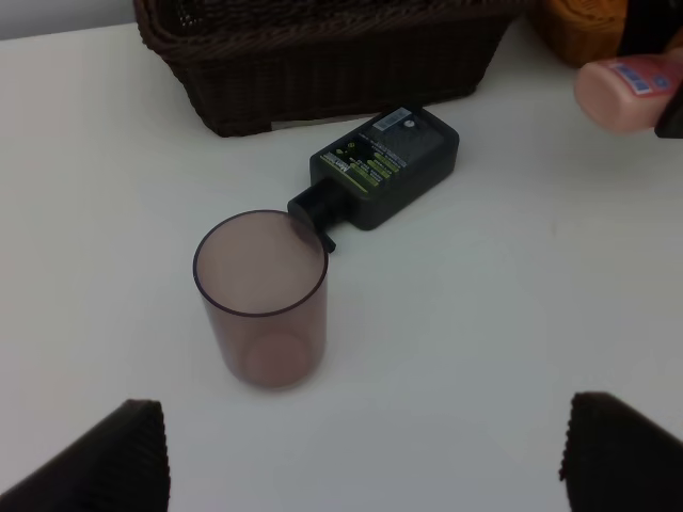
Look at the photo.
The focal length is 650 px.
Say which is nearer to the lens: the spot at (117, 229) or the spot at (316, 331).
A) the spot at (117, 229) B) the spot at (316, 331)
=> B
Say which is nearer to the lens: the spot at (101, 317) or the spot at (412, 483).
A) the spot at (101, 317) B) the spot at (412, 483)
=> B
